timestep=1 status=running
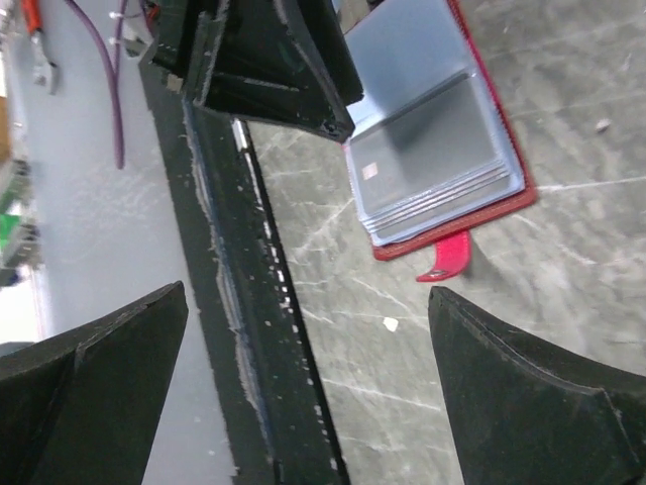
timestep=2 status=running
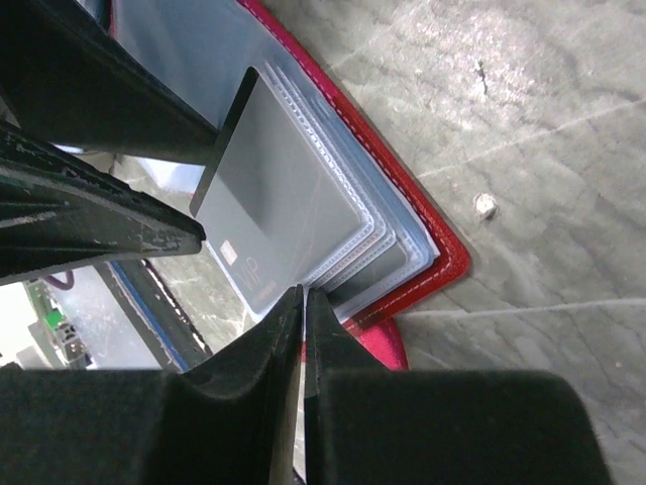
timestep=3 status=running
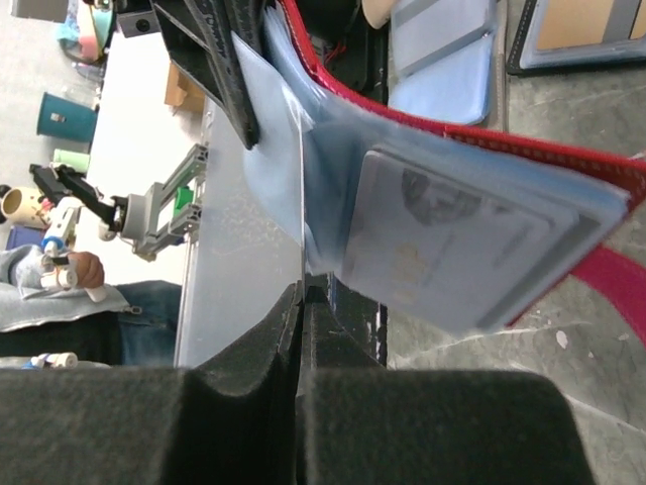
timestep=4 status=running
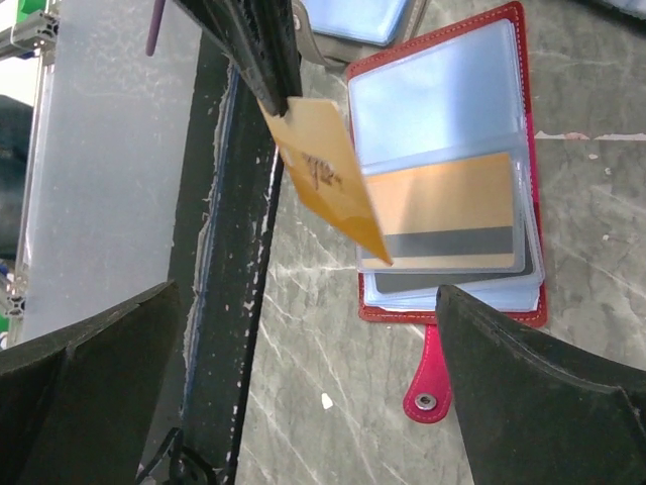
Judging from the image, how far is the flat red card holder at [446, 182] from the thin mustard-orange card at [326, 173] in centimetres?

Approximately 10.2 cm

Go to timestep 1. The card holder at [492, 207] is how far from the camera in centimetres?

Approximately 24.1 cm

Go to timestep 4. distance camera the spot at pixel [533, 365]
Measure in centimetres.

Approximately 8.2 cm

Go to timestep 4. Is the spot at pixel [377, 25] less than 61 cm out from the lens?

Yes

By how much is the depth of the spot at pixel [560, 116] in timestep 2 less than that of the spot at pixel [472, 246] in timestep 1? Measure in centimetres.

16.7 cm

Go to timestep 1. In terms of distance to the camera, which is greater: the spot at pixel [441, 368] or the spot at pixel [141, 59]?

The spot at pixel [141, 59]

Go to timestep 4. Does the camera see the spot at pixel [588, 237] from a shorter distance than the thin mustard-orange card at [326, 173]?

No

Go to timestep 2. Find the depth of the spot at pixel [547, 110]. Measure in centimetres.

Approximately 8.5 cm

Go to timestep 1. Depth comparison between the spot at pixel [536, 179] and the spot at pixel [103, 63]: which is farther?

The spot at pixel [103, 63]

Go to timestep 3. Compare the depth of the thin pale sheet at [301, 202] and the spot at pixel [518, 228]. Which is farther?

The thin pale sheet at [301, 202]

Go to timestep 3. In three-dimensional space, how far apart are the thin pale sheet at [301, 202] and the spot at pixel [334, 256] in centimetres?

Approximately 2.4 cm

